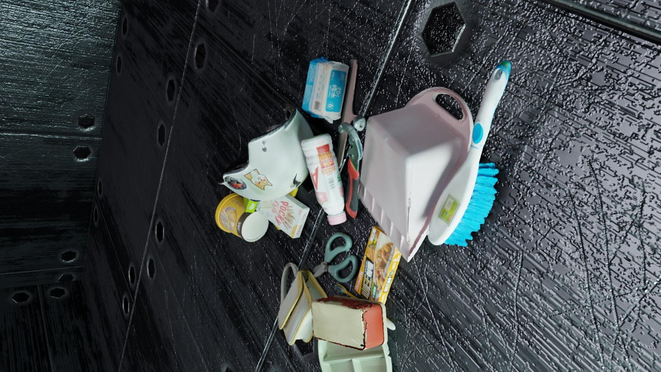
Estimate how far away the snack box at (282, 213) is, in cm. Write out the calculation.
Edge pixels: (260, 201), (302, 231)
Real size across the view ≈ 13.3 cm
Apparent size = √((302 − 260)² + (231 − 201)²) = 52 px
Focal length ≈ 470 px
Depth = focal length × real size ÷ apparent size = 470 × 13.3 ÷ 52 = 120.2 cm
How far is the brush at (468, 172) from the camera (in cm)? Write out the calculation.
Edge pixels: (510, 63), (434, 245)
Real size across the view ≈ 30.7 cm
Apparent size = √((510 − 434)² + (245 − 63)²) = 197 px
Depth = focal length × real size ÷ apparent size = 470 × 30.7 ÷ 197 = 73.2 cm
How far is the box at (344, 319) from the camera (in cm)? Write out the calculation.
Edge pixels: (312, 318), (387, 328)
Real size across the view ≈ 15.5 cm
Apparent size = √((387 − 312)² + (328 − 318)²) = 76 px
Depth = focal length × real size ÷ apparent size = 470 × 15.5 ÷ 76 = 95.9 cm
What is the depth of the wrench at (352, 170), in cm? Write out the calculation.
Edge pixels: (347, 123), (355, 217)
Real size across the view ≈ 18.8 cm
Apparent size = √((355 − 347)² + (217 − 123)²) = 94 px
Depth = focal length × real size ÷ apparent size = 470 × 18.8 ÷ 94 = 94.0 cm
